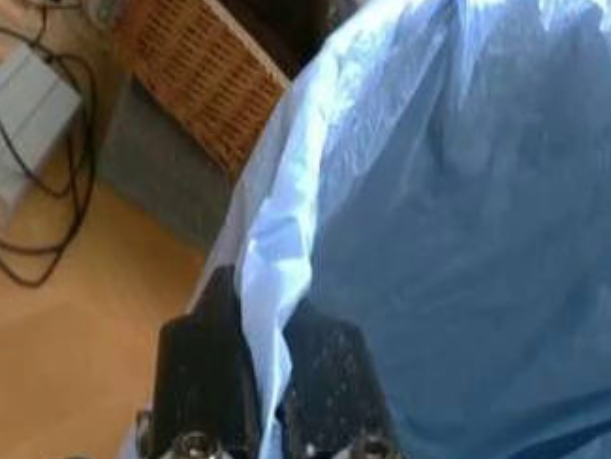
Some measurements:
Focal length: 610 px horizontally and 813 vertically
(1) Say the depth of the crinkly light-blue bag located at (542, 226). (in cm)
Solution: Around 20.0cm.
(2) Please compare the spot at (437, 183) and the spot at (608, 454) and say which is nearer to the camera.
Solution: The spot at (437, 183).
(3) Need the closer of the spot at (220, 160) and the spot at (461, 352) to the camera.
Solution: The spot at (461, 352).
